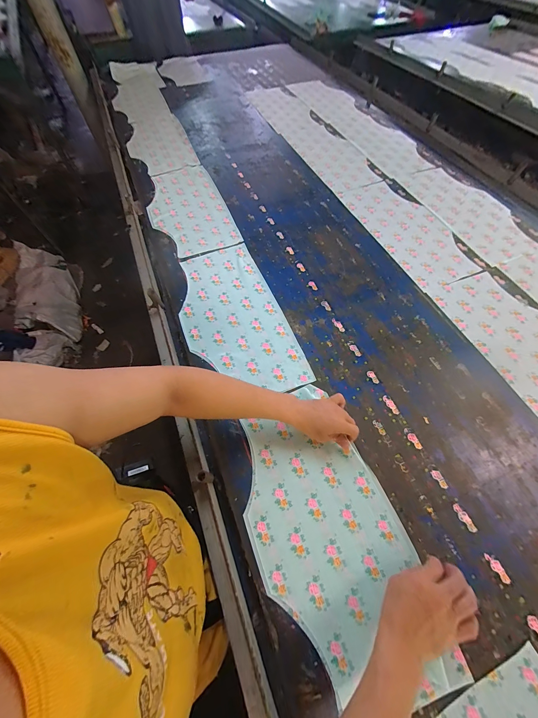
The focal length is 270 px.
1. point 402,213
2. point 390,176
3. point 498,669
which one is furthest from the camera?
point 390,176

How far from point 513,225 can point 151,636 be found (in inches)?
52.05

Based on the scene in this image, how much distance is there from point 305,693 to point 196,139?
1738 mm

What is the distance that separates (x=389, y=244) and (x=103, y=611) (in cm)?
98.8

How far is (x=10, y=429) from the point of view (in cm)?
19.1

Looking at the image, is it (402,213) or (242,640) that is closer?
(242,640)

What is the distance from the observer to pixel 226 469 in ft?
1.77

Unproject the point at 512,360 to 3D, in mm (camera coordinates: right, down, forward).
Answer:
(571, 4, 626)

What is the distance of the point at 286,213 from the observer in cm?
93.2

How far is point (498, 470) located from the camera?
51.4cm

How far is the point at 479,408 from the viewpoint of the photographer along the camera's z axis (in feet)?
1.88

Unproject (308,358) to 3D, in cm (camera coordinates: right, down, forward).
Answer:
(9.5, -0.1, 63.9)

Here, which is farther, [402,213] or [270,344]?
[402,213]

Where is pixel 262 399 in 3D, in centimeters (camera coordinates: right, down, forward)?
(-1.2, 6.9, 45.6)

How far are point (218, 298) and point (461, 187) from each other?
1025 mm

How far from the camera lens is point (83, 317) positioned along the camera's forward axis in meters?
1.82

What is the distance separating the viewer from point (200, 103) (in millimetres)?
1474

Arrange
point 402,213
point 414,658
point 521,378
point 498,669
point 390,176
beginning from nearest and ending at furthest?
point 414,658 → point 498,669 → point 521,378 → point 402,213 → point 390,176

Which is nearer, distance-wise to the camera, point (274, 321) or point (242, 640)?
point (242, 640)

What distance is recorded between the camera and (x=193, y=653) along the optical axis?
0.34m

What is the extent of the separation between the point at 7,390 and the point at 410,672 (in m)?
0.52

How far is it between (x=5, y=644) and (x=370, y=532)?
18.74 inches

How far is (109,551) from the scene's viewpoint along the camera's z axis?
24.4 cm
